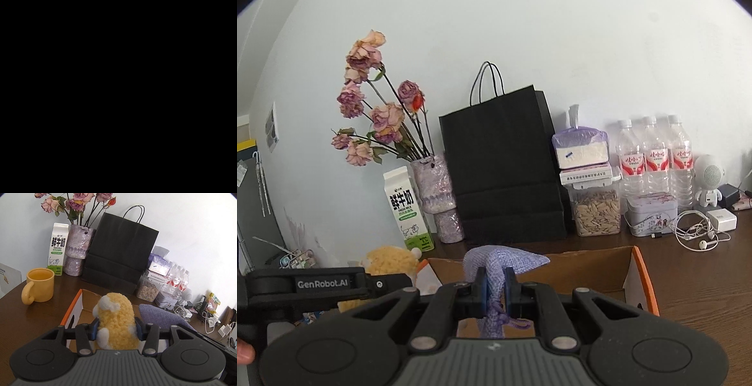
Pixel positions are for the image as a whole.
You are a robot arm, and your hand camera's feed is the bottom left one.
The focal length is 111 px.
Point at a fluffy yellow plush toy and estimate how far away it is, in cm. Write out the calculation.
Position in the image: (116, 321)
Edges: (98, 324), (135, 319)
Size in pixels = √((135 - 98)² + (324 - 319)²) = 37 px
Physical size ≈ 4.3 cm
Distance from the camera = focal length × physical size / size in pixels = 111 × 4.3 / 37 = 12.9 cm
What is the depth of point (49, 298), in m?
0.304
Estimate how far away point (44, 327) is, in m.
0.219
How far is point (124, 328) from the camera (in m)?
0.117
